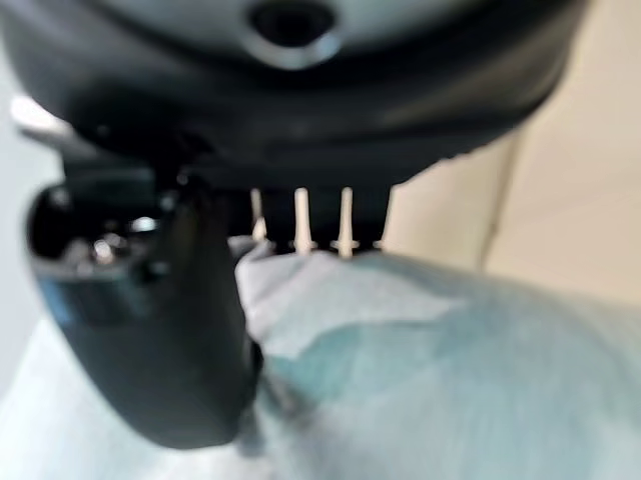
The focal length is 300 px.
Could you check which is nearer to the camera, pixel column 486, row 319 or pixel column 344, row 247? Pixel column 486, row 319, by the look of it.
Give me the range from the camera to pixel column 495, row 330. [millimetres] Roughly 101 mm.
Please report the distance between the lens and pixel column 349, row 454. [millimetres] The camera is 93 mm from pixel column 349, row 454.
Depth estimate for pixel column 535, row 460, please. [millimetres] 86 mm or so.
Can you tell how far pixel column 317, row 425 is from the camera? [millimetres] Estimated at 97 mm.
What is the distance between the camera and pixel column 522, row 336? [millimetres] 98 mm or so.
